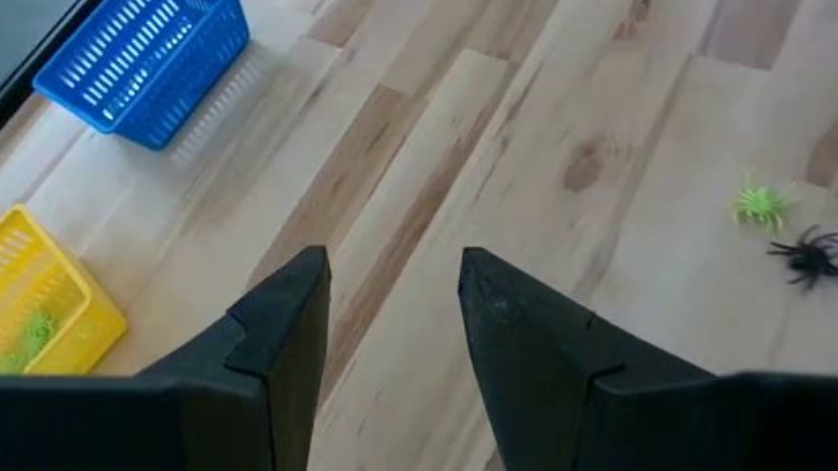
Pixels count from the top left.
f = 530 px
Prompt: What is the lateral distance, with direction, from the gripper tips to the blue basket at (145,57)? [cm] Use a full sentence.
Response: To be in line with the blue basket at (145,57), the fingertips should slide 19.6 cm to the left.

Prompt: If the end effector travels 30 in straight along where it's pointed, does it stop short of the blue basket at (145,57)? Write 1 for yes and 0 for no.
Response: 0

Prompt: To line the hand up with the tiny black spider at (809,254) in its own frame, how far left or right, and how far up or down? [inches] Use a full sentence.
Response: To line the gripper up with the tiny black spider at (809,254) in its own frame, it should move 8.4 in to the right and 2.6 in down.

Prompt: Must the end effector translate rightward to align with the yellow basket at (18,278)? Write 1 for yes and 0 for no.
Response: 0

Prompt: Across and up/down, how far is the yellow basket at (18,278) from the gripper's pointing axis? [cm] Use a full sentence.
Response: The sideways and vertical offset from the gripper's axis to the yellow basket at (18,278) is 24.9 cm to the left and 13.6 cm down.

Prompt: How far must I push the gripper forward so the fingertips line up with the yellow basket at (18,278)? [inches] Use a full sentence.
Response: The yellow basket at (18,278) lies ahead of the gripper tips, along the gripper axis, by 9.0 in.

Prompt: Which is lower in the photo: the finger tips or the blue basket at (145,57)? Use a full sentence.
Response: The finger tips are lower in the photo.

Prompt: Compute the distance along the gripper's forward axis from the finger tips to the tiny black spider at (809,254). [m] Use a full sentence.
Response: The along-axis distance from the fingertips to the tiny black spider at (809,254) works out to 0.133 m.

